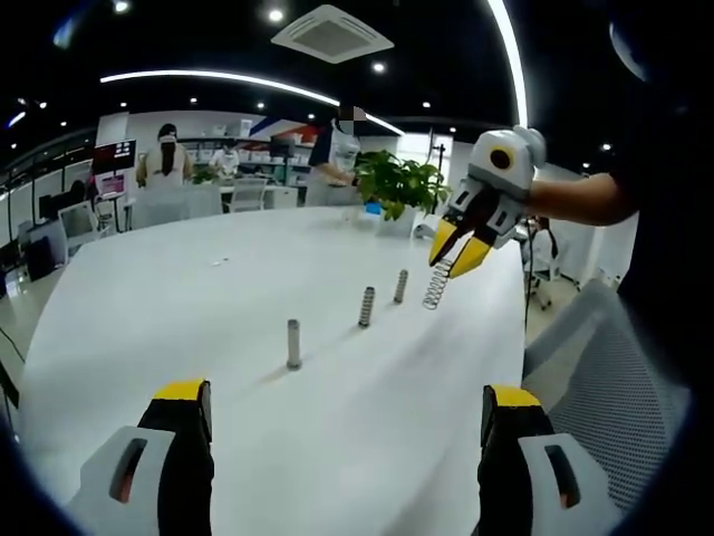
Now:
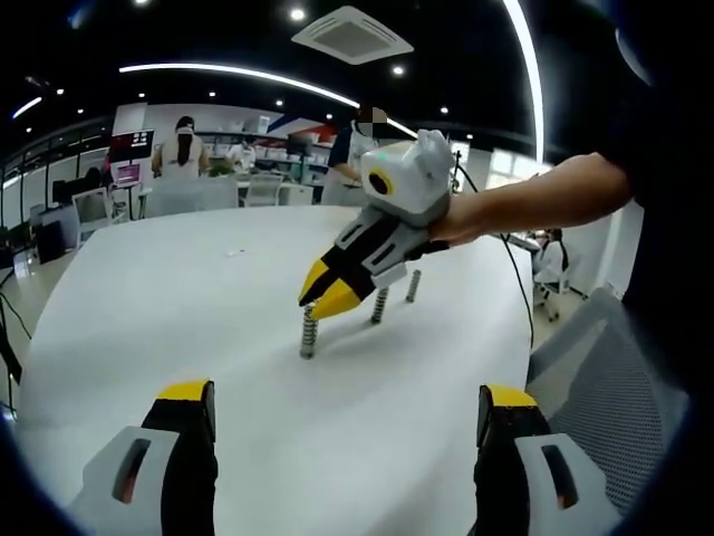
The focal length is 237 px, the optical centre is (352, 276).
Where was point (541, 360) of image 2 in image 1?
[537, 353]
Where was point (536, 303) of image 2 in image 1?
[527, 293]
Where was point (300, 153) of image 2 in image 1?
[283, 155]
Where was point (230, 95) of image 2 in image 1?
[211, 100]
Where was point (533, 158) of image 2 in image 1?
hidden
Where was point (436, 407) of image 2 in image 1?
[431, 409]
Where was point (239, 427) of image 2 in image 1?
[234, 441]
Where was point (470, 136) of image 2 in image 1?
[453, 130]
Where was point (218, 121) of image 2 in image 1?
[200, 126]
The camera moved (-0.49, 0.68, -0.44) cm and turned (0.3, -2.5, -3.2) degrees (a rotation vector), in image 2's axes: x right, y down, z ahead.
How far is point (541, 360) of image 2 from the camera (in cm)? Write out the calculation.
In image 1: (537, 353)
Lens distortion: too large to triangulate
Estimated depth ≈ 27.7 cm
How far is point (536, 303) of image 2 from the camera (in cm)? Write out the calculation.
In image 1: (527, 293)
Lens distortion: too large to triangulate
Estimated depth ≈ 260.9 cm
